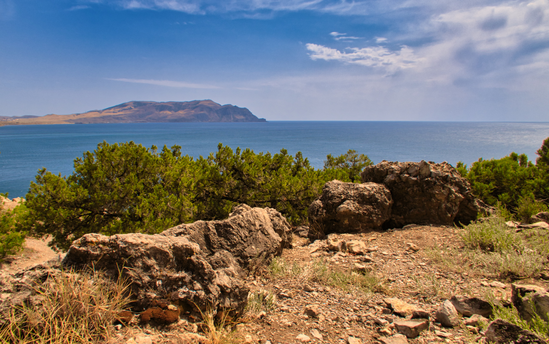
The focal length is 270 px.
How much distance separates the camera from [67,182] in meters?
7.39

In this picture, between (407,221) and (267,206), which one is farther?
(267,206)

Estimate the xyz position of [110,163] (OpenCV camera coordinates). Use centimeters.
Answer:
(-471, -24, 770)

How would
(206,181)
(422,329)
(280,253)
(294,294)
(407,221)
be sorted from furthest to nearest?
(206,181), (407,221), (280,253), (294,294), (422,329)

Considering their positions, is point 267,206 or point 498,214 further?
point 267,206

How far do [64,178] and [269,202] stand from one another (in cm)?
634

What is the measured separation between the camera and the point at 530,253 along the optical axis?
4352mm

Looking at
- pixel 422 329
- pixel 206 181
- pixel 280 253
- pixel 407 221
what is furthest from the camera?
pixel 206 181

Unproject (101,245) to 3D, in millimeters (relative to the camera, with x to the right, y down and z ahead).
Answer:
(-1999, 853, 3104)

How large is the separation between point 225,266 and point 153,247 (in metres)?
1.06

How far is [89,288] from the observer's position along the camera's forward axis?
2750 mm

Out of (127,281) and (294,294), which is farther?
(294,294)

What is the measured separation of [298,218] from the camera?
9664 mm

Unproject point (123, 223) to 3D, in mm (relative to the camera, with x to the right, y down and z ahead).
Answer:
(-4078, 1397, 7238)

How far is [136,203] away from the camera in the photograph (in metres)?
7.45

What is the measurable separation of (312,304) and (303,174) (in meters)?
7.15

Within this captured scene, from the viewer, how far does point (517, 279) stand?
396cm

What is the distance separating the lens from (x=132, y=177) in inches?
291

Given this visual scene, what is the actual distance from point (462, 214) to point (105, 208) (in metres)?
9.80

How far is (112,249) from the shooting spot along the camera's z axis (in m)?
3.13

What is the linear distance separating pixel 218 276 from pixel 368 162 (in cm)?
1140

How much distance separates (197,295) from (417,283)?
10.5 feet

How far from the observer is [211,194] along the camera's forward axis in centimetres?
917
